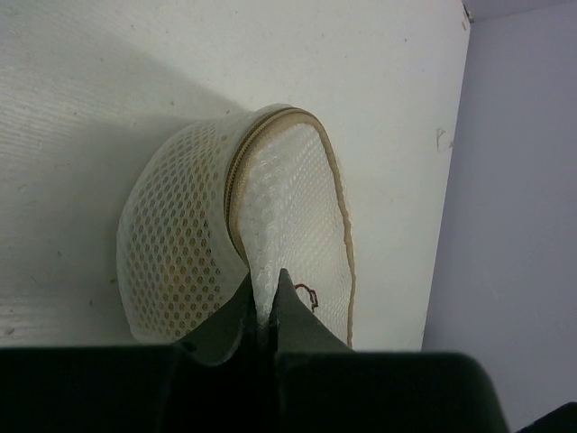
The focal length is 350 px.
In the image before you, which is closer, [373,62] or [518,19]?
[373,62]

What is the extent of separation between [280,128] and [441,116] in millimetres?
546

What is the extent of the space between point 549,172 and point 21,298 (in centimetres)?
76.2

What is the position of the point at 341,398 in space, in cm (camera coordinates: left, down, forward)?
(-0.4, 1.6, 3.1)

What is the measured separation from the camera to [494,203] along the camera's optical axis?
0.675 metres

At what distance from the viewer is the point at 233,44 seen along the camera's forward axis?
0.815 ft

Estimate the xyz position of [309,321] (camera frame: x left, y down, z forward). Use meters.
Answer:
(-0.004, 0.027, 0.092)

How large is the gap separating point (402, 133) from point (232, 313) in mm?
459

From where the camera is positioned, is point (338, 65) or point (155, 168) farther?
point (338, 65)

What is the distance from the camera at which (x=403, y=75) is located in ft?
1.571

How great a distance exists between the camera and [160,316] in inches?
6.93

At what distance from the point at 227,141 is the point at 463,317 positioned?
2.213ft

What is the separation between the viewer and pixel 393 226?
19.93 inches

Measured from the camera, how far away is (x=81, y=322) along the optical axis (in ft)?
0.621

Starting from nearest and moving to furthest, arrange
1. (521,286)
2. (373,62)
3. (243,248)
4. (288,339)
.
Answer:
(288,339) → (243,248) → (373,62) → (521,286)

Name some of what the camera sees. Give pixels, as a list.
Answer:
- laundry bag [288, 198]

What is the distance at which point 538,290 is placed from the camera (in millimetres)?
615

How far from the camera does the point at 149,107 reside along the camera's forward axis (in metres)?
0.206
